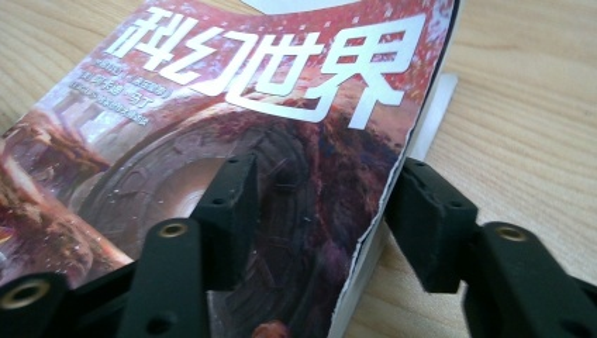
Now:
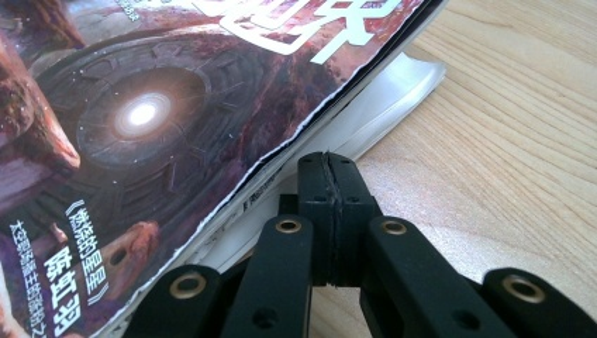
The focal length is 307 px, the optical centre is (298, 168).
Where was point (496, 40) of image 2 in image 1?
[503, 64]
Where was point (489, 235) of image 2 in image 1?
hidden
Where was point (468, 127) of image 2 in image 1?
[492, 168]
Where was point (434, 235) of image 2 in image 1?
hidden
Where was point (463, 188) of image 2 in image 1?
hidden
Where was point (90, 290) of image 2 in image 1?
out of view
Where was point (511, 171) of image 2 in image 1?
[549, 210]
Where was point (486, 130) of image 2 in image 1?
[512, 168]
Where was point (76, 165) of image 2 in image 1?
hidden
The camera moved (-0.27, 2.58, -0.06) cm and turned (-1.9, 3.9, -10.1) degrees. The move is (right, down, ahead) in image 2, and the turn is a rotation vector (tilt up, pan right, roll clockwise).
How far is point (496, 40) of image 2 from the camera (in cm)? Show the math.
Match in image 1: (503, 64)
Lens distortion: small
With the camera's turn undone = (503, 64) rotated by (1.9, -3.9, 10.1) degrees = (491, 92)
Disparity in y = 92 - 40 = 52 px
Pixels from centre = 92 - 168 = -76 px
Depth = (focal length × move down - pixels from centre × move ahead) / disparity = (307 × 2.58 - (-76) × (-0.06)) / 52 = (792.06 - 4.56) / 52 = 787.5 / 52 = 15.1 cm
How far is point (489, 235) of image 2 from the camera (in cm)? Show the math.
Match in image 1: hidden, so can't triangulate
Depth ≈ 10.9 cm
